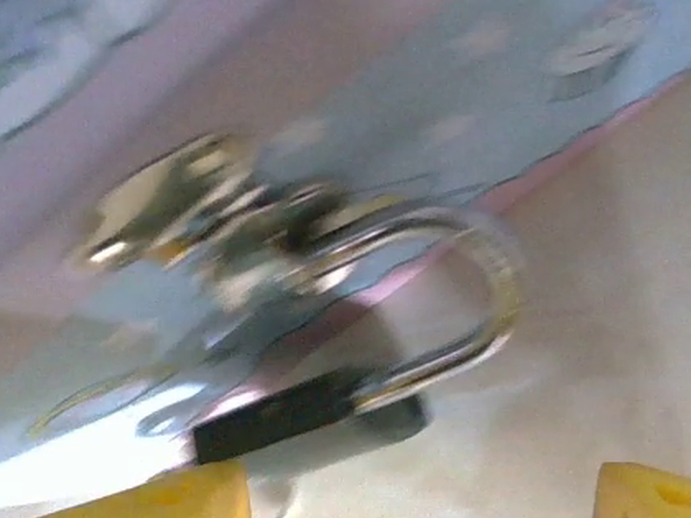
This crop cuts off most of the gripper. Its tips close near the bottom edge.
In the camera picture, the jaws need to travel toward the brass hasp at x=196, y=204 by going up.
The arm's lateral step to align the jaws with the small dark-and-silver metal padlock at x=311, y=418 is 1.6cm to the left.
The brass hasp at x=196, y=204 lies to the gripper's left.
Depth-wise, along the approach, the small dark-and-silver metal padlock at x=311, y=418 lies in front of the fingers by 0.8cm.
